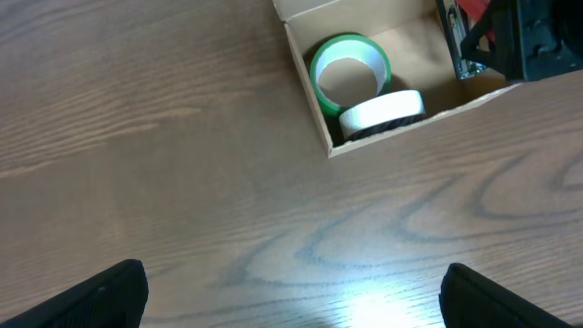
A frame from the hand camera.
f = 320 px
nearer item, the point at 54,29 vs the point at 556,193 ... The point at 556,193.
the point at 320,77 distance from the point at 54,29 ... 0.388 m.
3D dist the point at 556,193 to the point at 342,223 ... 0.251 m.
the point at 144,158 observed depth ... 0.425 m.
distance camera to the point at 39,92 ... 0.449 m.
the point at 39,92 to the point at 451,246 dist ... 0.585 m.
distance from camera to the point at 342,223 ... 0.392 m.
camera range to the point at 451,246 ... 0.377 m.
